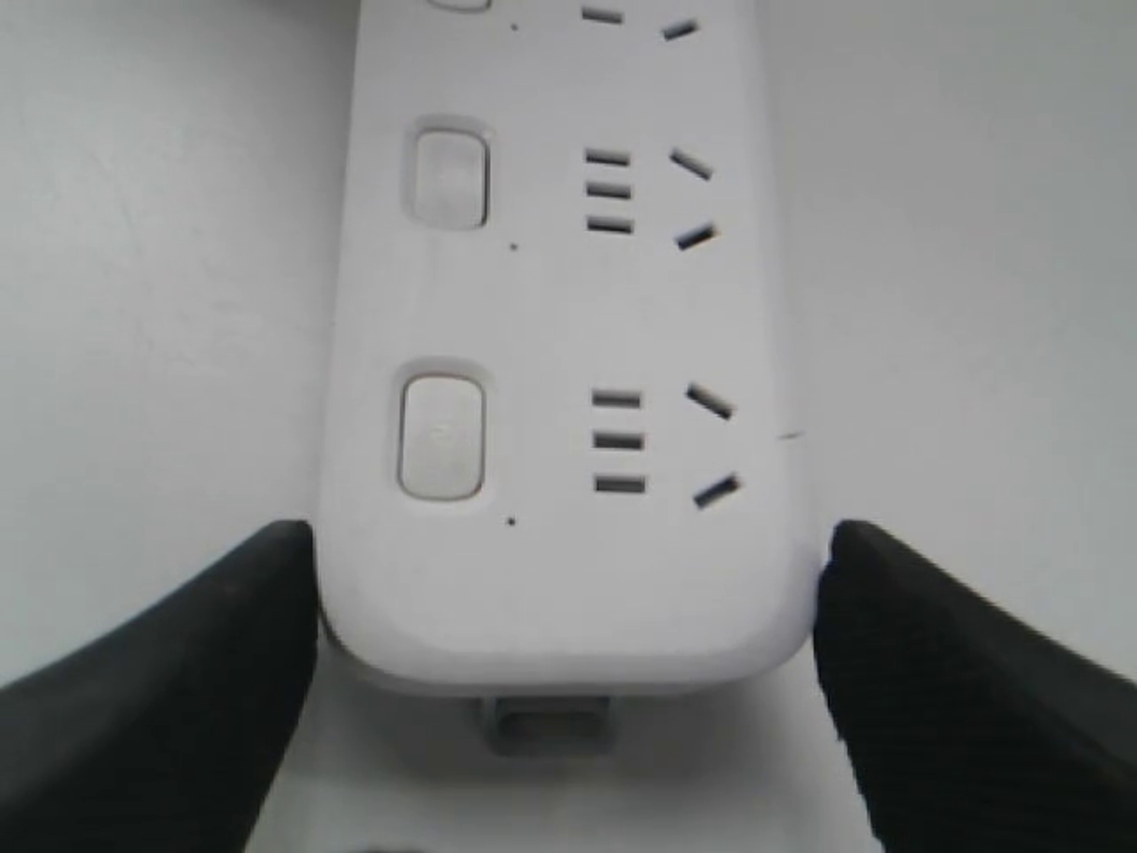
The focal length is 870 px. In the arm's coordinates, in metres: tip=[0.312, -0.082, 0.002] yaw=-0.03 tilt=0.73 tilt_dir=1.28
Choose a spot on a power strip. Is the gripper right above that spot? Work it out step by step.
Power strip: at (569, 569)
Where the gripper would land: (577, 620)
Offset right in the image ≈ -0.005 m
Offset up in the image ≈ 0.004 m
Image right, in the arm's axes = (cos(yaw), sin(yaw)) = (cos(-0.03), sin(-0.03)) = (1.000, -0.030)
Image up, in the arm's axes = (-sin(yaw), cos(yaw)) = (0.030, 1.000)
Move = offset right × image right + offset up × image up = -0.005 × (1.000, -0.030) + 0.004 × (0.030, 1.000) = (-0.005, 0.004) m
New position = tip + move = (0.312, -0.082) + (-0.005, 0.004) = (0.307, -0.078) m
Distance to move = √((-0.005)² + 0.004²) = 0.006 m
Lined up (within 0.02 m)? 0.006 < 0.02, so yes
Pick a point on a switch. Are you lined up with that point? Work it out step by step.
Switch: at (441, 432)
Where the gripper would land: (577, 620)
Offset right in the image ≈ -0.021 m
Offset up in the image ≈ 0.020 m
Image right, in the arm's axes = (cos(yaw), sin(yaw)) = (cos(-0.03), sin(-0.03)) = (1.000, -0.030)
Image up, in the arm's axes = (-sin(yaw), cos(yaw)) = (0.030, 1.000)
Move = offset right × image right + offset up × image up = -0.021 × (1.000, -0.030) + 0.020 × (0.030, 1.000) = (-0.020, 0.021) m
New position = tip + move = (0.312, -0.082) + (-0.020, 0.021) = (0.292, -0.061) m
Distance to move = √((-0.020)² + 0.021²) = 0.029 m
Lined up (within 0.02 m)? 0.029 ≥ 0.02, so no
